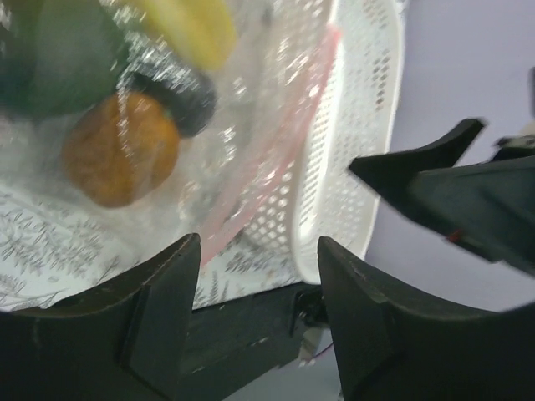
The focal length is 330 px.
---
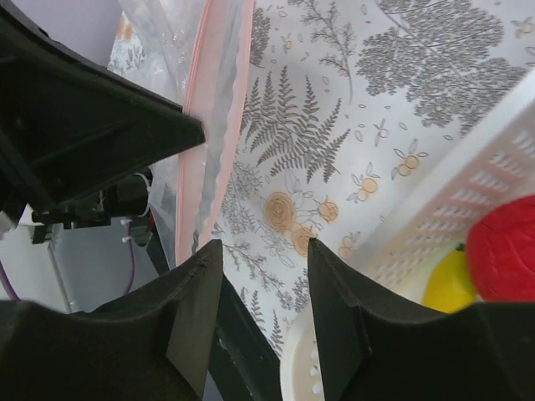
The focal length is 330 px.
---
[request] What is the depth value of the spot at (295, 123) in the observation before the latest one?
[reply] ~0.273 meters
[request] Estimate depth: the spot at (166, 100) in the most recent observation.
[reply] ~0.168 meters
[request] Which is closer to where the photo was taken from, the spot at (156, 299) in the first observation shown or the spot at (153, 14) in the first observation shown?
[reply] the spot at (156, 299) in the first observation shown
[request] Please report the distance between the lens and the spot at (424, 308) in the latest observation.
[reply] ~0.072 meters
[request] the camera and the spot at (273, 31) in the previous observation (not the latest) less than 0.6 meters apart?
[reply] yes
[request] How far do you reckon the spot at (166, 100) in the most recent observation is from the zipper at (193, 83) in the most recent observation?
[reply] ~0.017 meters
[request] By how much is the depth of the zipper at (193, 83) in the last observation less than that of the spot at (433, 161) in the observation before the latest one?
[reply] 0.101 meters
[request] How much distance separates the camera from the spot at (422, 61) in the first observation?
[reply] ~0.779 meters
